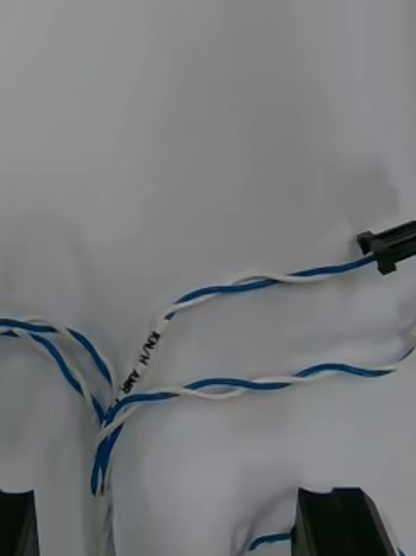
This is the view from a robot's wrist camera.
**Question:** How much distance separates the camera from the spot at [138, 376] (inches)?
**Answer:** roughly 5 in

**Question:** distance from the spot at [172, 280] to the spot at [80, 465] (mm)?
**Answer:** roughly 38 mm

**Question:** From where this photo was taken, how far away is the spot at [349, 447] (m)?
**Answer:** roughly 0.13 m

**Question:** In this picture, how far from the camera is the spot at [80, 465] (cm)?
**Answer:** roughly 13 cm

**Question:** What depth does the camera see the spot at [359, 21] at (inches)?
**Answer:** roughly 4 in

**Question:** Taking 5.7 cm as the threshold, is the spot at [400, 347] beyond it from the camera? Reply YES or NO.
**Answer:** YES

